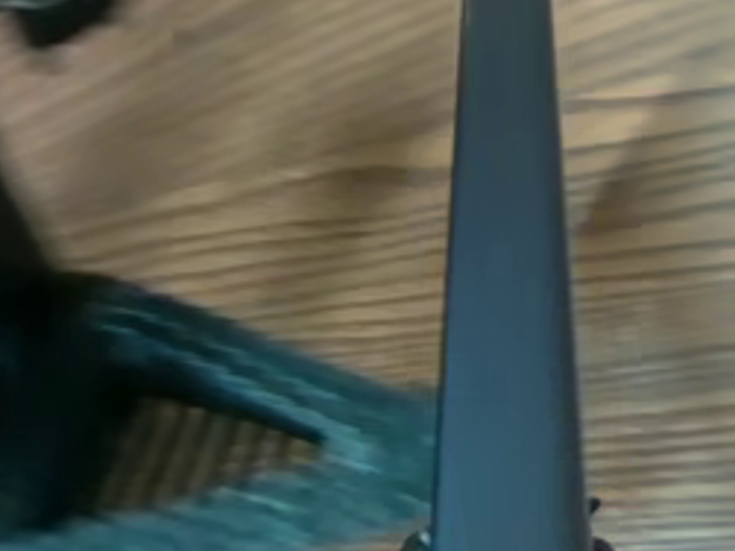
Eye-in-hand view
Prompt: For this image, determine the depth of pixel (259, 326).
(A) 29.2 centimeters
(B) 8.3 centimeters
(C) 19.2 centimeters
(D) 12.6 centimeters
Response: (A)

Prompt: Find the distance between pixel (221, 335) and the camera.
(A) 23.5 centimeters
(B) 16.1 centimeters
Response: (B)

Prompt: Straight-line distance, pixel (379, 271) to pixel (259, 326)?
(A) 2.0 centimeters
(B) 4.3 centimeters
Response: (B)

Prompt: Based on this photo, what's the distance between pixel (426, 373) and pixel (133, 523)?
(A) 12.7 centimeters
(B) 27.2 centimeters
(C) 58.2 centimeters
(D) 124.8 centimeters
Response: (A)

